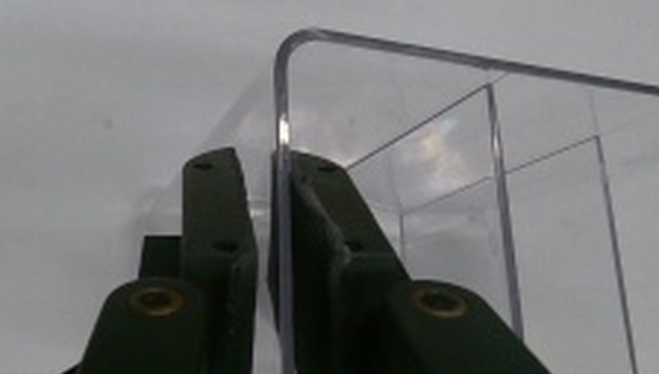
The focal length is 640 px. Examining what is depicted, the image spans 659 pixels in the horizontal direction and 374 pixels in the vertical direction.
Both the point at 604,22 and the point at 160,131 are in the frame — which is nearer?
the point at 160,131

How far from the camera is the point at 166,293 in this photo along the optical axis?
0.074 m

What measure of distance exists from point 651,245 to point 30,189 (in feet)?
0.855

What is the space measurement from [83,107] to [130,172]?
0.082 feet

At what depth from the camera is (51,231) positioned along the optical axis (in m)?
0.175

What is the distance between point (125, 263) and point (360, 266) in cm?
12.0

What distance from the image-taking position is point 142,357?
0.207ft

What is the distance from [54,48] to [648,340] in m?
0.262

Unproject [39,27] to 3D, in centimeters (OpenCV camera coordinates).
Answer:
(-9.0, -5.0, 18.8)

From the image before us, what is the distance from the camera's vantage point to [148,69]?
8.00 inches

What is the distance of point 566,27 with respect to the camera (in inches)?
12.35

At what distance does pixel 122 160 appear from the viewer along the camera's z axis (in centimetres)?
19.1

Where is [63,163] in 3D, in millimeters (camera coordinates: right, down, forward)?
(-80, -7, 182)

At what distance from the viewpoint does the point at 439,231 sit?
24.3cm

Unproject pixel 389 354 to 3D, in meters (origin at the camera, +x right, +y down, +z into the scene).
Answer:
(0.007, 0.019, 0.075)

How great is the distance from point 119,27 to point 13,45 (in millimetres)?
35

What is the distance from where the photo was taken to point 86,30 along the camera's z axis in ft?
0.640

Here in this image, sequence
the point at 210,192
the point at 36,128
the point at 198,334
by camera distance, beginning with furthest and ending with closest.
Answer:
the point at 36,128 → the point at 210,192 → the point at 198,334

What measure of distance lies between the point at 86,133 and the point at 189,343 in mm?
139

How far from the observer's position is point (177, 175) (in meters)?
0.197

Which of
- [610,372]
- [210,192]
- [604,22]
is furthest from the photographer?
[604,22]

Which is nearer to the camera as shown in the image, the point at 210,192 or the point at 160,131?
the point at 210,192

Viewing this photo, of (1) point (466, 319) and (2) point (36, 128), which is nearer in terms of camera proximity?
(1) point (466, 319)
